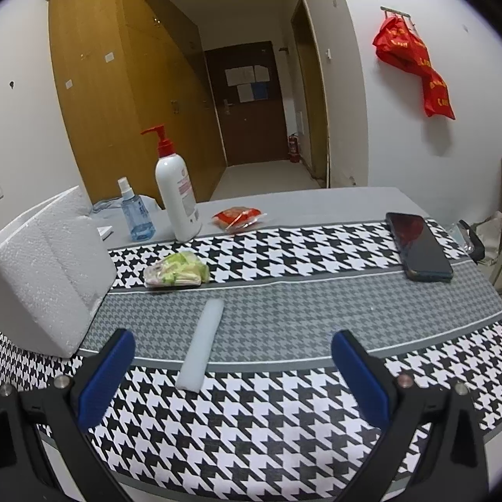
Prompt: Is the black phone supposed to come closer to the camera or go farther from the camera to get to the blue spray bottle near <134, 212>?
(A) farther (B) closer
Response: A

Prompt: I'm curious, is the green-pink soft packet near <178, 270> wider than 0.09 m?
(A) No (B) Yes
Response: A

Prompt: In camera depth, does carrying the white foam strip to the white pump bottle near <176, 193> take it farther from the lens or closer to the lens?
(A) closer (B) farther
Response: B

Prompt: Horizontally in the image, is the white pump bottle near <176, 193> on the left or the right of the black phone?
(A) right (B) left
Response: B

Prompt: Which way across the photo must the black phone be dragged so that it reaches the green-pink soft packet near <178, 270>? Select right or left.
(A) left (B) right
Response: A

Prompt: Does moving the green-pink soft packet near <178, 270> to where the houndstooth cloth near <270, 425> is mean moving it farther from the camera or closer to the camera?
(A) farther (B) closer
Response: B

